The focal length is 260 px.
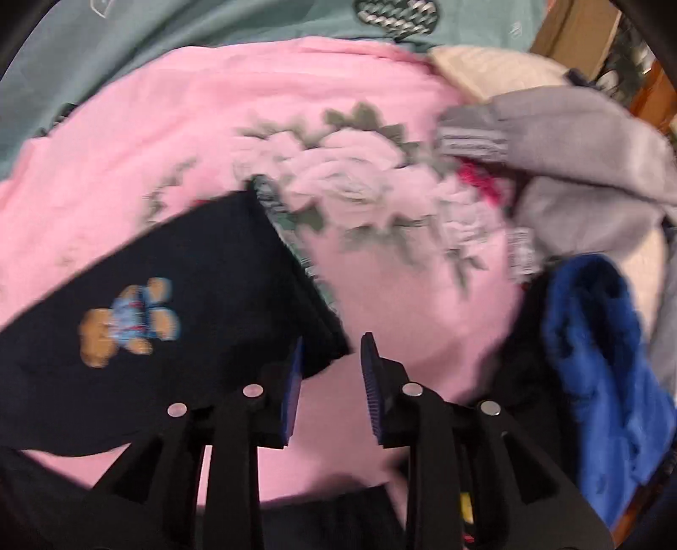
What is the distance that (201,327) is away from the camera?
0.417ft

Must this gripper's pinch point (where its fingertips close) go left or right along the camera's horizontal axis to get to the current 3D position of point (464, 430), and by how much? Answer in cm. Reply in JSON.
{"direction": "right", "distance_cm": 3.9}

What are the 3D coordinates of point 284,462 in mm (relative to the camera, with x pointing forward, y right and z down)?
(119, -29, 107)

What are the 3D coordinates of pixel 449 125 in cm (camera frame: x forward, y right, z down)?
(21.1, 11.4, -15.1)

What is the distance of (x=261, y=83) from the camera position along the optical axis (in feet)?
0.610

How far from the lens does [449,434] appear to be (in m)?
0.055

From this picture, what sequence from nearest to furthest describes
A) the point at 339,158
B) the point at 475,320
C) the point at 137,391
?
the point at 137,391, the point at 475,320, the point at 339,158

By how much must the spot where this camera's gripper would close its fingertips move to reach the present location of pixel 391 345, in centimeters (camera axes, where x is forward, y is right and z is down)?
(2.4, 3.3, 0.6)

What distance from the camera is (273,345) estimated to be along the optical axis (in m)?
0.134

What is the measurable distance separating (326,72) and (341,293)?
22.5 cm

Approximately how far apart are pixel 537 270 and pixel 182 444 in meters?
0.265

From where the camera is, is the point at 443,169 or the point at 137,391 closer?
the point at 137,391

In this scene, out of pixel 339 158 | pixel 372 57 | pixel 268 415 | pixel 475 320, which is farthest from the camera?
pixel 372 57

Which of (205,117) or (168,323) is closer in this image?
(168,323)

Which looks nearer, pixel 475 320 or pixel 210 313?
pixel 210 313

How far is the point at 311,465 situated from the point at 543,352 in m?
0.166

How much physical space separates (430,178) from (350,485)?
237 mm

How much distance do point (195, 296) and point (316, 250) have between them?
3.14 inches

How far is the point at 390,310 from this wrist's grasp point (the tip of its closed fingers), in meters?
0.048

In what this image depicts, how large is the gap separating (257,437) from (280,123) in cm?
22.0

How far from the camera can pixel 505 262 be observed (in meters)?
0.191

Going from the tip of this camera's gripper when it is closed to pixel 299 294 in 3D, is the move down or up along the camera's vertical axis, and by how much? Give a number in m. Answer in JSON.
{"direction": "up", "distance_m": 0.026}

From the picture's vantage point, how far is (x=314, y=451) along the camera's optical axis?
124mm

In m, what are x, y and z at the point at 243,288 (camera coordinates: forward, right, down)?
(0.138, -0.051, 0.007)

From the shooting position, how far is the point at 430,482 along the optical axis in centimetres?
4.1

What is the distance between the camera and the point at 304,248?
16.3 centimetres

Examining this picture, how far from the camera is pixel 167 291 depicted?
0.418ft
